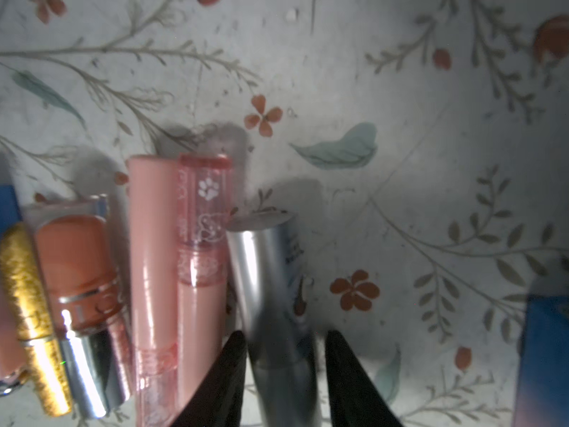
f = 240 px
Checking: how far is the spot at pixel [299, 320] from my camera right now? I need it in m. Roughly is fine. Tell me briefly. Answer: The z-distance from the camera to the spot at pixel [299, 320] is 0.08m.
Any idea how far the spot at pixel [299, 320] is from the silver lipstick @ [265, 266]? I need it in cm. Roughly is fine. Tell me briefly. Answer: The 3D distance between the spot at pixel [299, 320] and the silver lipstick @ [265, 266] comes to 2cm.
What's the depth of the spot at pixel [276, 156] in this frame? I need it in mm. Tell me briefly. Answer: The spot at pixel [276, 156] sits 83mm from the camera.
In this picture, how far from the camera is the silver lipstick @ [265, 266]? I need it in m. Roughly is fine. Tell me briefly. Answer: The silver lipstick @ [265, 266] is at a depth of 0.07m.
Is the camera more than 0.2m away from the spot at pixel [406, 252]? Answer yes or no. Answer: No
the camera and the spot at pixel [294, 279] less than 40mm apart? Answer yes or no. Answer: No
